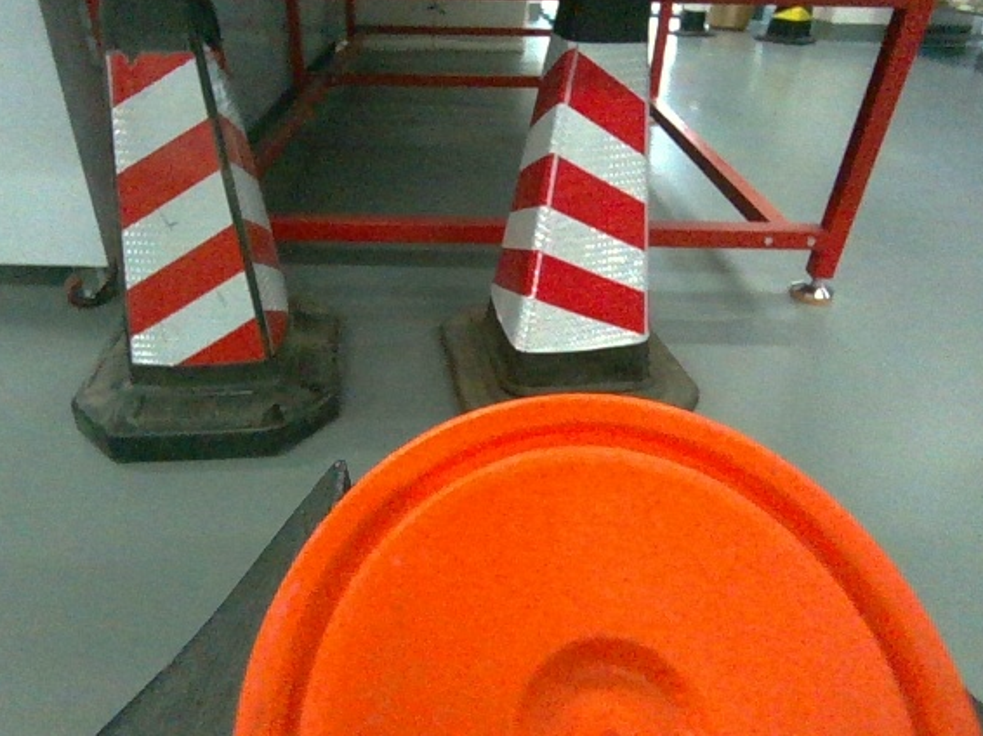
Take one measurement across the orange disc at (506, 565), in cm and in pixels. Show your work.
Actual size ~ 6.5 cm
Edge pixels: (294, 565), (893, 565)
Apparent size = 893 - 294 = 599 px
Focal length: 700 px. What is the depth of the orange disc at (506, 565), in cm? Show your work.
Depth = focal length * actual size / apparent size = 700 * 6.5 / 599 = 7.6 cm
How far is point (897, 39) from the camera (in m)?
1.091
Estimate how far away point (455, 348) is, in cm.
113.7
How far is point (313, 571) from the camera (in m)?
0.081
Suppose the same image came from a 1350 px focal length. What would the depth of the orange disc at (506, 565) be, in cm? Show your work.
Depth = focal length * actual size / apparent size = 1350 * 6.5 / 599 = 14.6 cm
